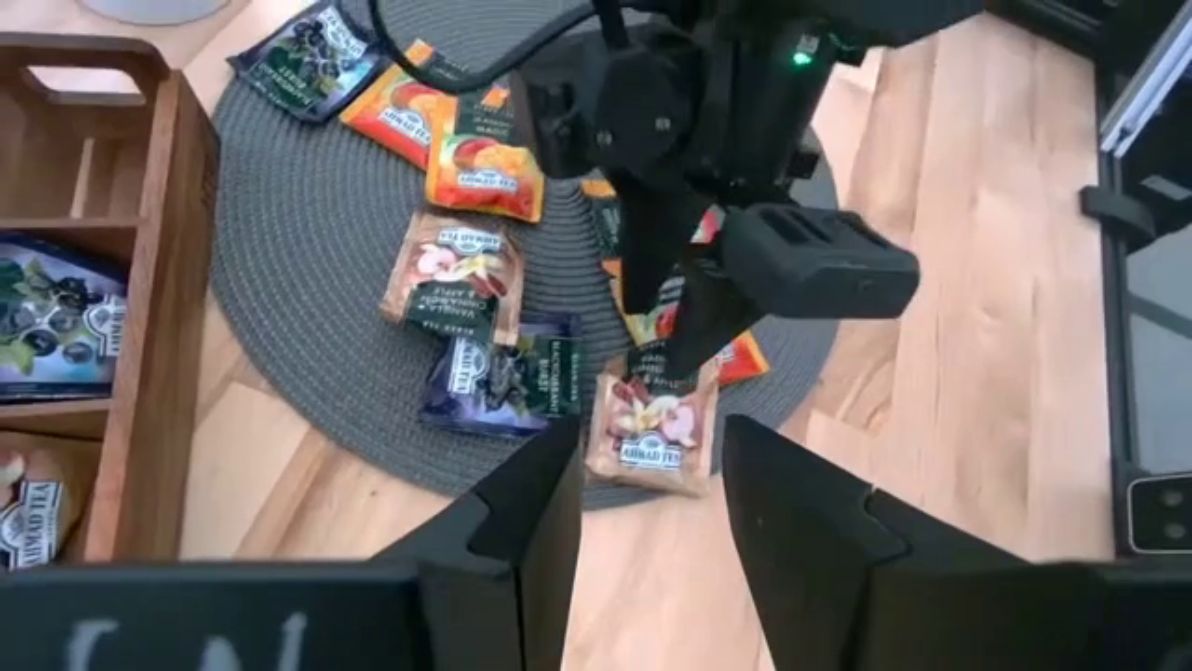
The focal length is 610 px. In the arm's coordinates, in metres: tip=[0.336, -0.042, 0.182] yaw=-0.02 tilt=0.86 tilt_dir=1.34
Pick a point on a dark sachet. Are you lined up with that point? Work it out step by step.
Dark sachet: pixel (45, 327)
Where the gripper would land, going straight down: (525, 572)
Offset right in the image ~ -0.195 m
Offset up in the image ~ 0.076 m
Image right, in the arm's axes = (cos(yaw), sin(yaw)) = (cos(-0.02), sin(-0.02)) = (1.000, -0.020)
Image up, in the arm's axes = (-sin(yaw), cos(yaw)) = (0.020, 1.000)
Move = offset right * image right + offset up * image up = -0.195 * (1.000, -0.020) + 0.076 * (0.020, 1.000) = (-0.193, 0.080) m
Goal = tip + move = (0.336, -0.042) + (-0.193, 0.080) = (0.143, 0.038) m
Length of the move = sqrt((-0.193)**2 + 0.080**2) = 0.209 m
Lined up (within 0.02 m)? 0.209 >= 0.02, so no
